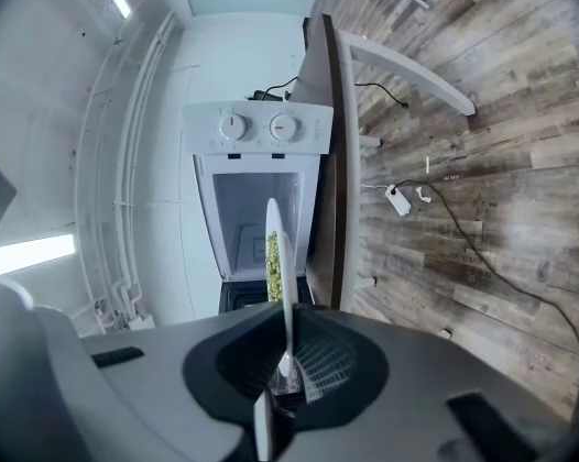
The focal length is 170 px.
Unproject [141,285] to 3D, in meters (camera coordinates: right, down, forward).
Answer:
(-2.463, 0.950, 2.192)

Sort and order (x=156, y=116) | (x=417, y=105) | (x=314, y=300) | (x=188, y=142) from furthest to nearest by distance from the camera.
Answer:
(x=156, y=116) > (x=417, y=105) > (x=314, y=300) > (x=188, y=142)

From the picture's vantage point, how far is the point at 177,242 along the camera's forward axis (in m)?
2.244

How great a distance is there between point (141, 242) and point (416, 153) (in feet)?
11.234

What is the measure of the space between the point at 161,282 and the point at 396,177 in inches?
129.94

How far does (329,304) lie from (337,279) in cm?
6.2

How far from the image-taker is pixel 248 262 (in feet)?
1.618

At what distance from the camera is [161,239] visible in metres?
2.185

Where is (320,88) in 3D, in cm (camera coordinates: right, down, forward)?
(6.9, -31.1, 28.9)

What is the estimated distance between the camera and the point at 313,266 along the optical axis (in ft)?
1.423

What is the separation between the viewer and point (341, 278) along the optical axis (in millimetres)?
335

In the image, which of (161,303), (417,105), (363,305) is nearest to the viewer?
(417,105)

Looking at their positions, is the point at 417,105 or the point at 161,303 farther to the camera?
the point at 161,303

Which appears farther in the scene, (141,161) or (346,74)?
(141,161)

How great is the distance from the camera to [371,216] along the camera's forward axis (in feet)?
4.237

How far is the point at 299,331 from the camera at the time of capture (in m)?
0.095

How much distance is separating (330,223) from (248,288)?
0.274 m

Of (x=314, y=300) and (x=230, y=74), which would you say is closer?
(x=314, y=300)

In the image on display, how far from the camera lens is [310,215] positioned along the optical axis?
371 mm

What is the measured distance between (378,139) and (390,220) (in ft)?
2.015

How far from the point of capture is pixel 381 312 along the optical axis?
1.197 meters

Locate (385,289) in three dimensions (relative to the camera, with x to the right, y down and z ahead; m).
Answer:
(0.739, 0.463, 1.153)

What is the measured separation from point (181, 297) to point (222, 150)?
2.957 meters
